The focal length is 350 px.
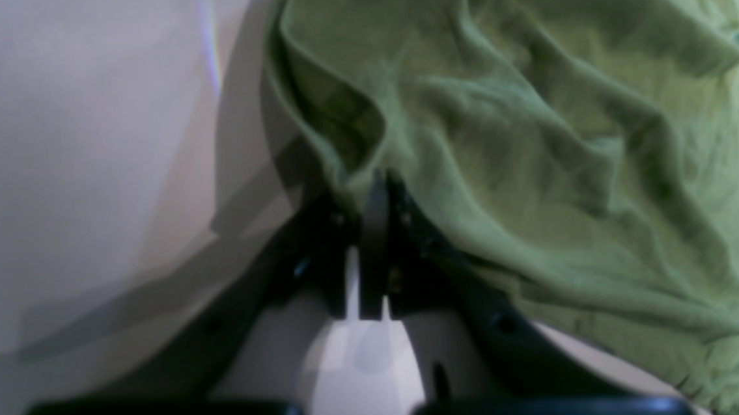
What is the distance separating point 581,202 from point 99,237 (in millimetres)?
190

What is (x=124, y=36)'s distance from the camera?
0.311 feet

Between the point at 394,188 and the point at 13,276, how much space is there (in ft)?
0.324

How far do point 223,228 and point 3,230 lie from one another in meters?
0.050

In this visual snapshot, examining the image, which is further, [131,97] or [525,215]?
[525,215]

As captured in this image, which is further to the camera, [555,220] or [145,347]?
[555,220]

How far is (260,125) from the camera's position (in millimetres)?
114

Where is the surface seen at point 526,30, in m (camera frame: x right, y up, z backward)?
(0.073, 0.082, -0.165)

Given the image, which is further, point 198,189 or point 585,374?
point 198,189

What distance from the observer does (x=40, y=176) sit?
8.6 cm

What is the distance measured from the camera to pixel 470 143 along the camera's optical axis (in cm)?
14.9

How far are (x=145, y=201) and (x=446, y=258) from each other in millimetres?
82

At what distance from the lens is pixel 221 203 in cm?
10.8

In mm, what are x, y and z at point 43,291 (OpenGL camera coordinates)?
(-82, -21, -86)

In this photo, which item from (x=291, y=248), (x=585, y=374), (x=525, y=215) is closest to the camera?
(x=585, y=374)

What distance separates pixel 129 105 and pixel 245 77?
0.111 feet

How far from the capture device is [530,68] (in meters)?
0.168

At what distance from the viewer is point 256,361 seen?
2.49 inches

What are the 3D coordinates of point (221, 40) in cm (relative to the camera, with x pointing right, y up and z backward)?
(-4.6, 5.1, -10.7)

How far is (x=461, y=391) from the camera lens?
2.64 inches

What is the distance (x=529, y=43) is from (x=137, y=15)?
15.9cm

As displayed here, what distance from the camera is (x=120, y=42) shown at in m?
0.094

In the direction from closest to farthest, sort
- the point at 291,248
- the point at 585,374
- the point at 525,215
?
1. the point at 585,374
2. the point at 291,248
3. the point at 525,215
